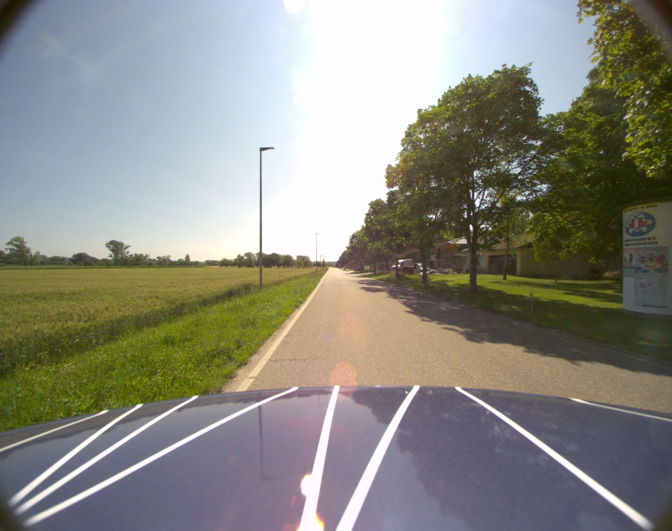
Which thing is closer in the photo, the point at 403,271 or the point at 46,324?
the point at 46,324

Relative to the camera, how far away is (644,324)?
6.53 metres

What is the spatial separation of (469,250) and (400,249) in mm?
13733

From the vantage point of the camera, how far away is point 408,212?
12.7 metres

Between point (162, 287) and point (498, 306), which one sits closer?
point (498, 306)

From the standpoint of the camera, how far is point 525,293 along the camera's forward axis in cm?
1361

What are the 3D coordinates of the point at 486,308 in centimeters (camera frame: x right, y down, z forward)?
(596, 160, 941)

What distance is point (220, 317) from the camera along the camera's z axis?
6.85 m

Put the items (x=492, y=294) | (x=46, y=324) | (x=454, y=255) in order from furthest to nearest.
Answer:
(x=454, y=255), (x=492, y=294), (x=46, y=324)

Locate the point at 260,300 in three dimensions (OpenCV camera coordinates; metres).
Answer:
(-3.43, 1.46, 10.59)

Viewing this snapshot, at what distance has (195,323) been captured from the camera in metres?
5.87

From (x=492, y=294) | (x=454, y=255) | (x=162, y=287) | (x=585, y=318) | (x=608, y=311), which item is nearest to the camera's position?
(x=585, y=318)

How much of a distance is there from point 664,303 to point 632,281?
0.77m

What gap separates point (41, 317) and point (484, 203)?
52.6ft

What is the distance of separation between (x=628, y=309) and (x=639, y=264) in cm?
134

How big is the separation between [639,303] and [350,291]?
11.8m

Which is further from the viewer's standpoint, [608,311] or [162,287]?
[162,287]

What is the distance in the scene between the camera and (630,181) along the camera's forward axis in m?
11.3

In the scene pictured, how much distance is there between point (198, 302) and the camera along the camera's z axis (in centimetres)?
841

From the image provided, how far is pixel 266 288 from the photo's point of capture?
15.3m

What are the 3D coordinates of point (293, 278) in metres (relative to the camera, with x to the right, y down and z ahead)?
(-4.62, 1.05, 25.05)

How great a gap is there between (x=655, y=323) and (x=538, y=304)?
3.48 metres

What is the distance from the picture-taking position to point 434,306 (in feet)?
31.9
